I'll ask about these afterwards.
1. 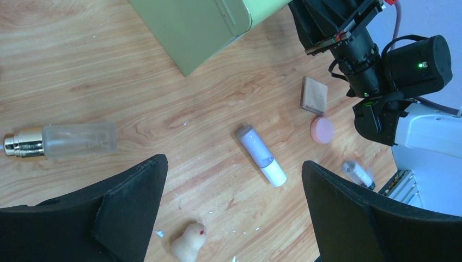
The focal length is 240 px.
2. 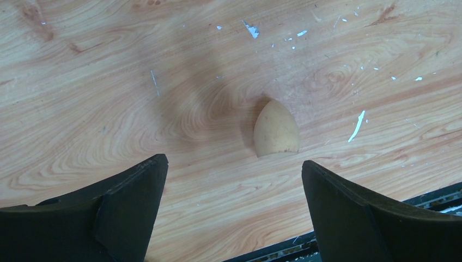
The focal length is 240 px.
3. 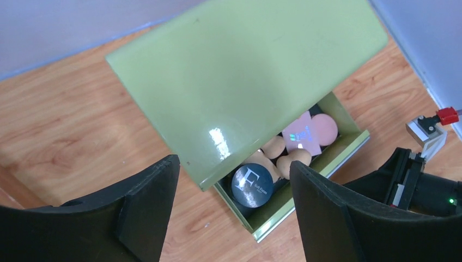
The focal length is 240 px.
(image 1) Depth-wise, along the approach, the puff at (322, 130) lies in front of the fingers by 0.24m.
